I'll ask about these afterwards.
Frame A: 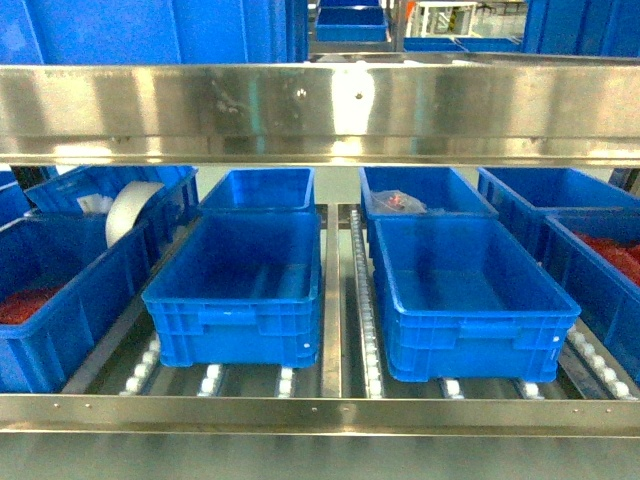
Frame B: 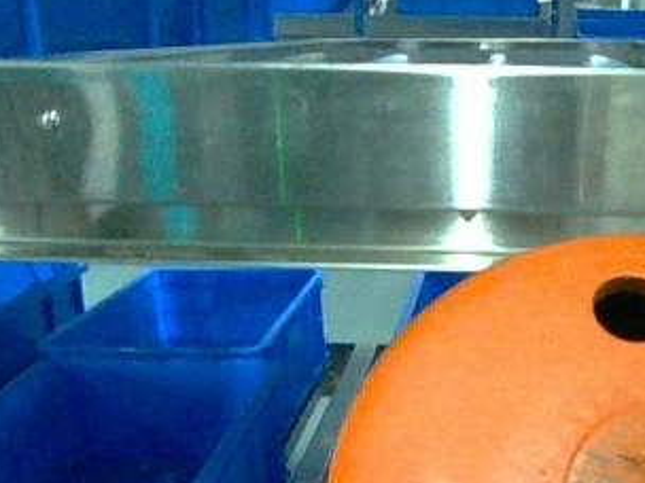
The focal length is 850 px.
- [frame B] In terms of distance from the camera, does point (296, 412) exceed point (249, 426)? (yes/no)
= Yes
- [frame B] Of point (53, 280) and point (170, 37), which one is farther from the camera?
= point (53, 280)
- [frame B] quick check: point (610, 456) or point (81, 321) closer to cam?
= point (610, 456)
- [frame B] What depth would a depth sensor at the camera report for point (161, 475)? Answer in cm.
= 116.0
